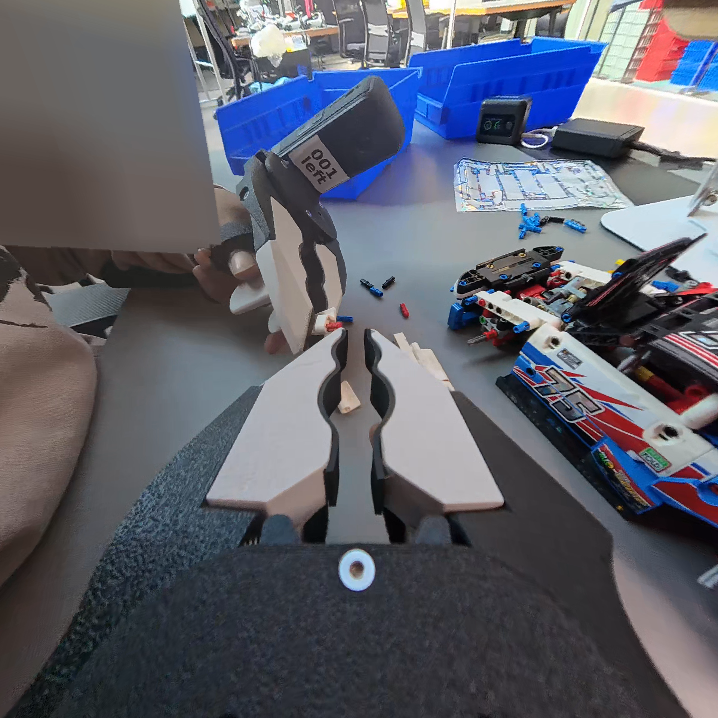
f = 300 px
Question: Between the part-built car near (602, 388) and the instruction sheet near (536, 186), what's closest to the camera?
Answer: The part-built car.

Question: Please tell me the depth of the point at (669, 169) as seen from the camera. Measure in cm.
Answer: 41.2 centimeters.

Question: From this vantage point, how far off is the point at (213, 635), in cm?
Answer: 4.3 centimeters.

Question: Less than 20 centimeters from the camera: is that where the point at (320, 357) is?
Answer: Yes.

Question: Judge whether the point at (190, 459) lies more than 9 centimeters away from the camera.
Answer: No.

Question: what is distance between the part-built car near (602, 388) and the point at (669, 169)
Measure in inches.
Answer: 18.9 inches.

